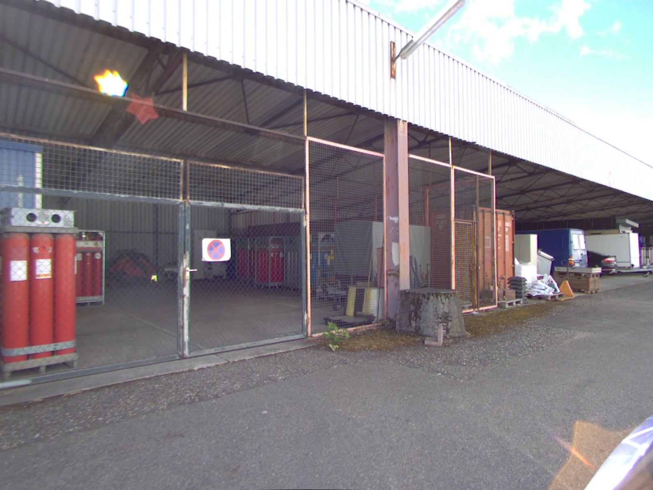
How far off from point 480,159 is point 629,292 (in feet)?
23.8

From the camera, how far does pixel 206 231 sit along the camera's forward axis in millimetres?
18865

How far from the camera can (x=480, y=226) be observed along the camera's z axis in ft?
32.3

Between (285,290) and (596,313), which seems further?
(285,290)

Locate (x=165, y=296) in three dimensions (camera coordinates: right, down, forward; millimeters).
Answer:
(-4979, 1520, 12299)

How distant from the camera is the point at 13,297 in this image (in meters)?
4.32

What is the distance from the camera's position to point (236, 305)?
33.9ft

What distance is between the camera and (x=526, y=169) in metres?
17.2

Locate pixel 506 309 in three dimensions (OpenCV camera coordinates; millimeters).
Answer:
(4278, 1477, 9861)

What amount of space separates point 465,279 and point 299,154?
24.7 ft

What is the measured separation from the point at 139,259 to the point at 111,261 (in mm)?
1141

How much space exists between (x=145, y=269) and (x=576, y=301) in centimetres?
1521

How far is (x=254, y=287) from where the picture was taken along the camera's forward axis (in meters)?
15.2

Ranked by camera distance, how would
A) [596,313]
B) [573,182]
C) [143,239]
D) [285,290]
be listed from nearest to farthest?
[596,313]
[285,290]
[143,239]
[573,182]

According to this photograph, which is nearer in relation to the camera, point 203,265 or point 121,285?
point 121,285

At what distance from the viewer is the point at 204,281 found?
18.0 meters

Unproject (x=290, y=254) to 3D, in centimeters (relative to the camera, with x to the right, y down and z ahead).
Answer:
(-132, 32, 1453)

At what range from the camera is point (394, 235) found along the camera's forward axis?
801 cm

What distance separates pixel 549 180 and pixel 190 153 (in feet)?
64.8

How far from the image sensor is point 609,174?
16157mm

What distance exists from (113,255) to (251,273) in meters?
6.06

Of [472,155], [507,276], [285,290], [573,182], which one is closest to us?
[507,276]

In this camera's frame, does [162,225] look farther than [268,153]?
Yes
